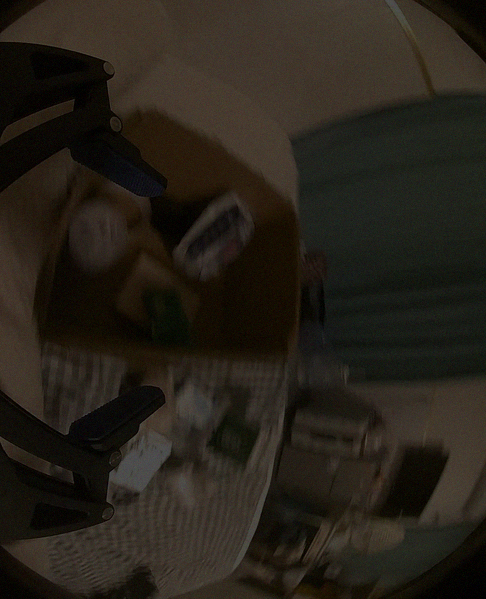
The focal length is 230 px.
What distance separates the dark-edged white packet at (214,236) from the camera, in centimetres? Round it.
About 31 cm.
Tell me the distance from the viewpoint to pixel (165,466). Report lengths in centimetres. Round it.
About 28 cm.
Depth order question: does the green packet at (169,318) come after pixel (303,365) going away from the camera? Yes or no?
No.
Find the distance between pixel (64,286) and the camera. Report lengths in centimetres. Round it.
About 23 cm.
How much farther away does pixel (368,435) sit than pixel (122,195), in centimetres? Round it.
About 88 cm.
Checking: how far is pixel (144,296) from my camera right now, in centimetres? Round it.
About 29 cm.
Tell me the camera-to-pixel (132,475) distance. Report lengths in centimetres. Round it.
About 24 cm.
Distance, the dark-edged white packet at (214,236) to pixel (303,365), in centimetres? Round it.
About 140 cm.
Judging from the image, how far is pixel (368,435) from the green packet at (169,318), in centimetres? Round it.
About 163 cm.
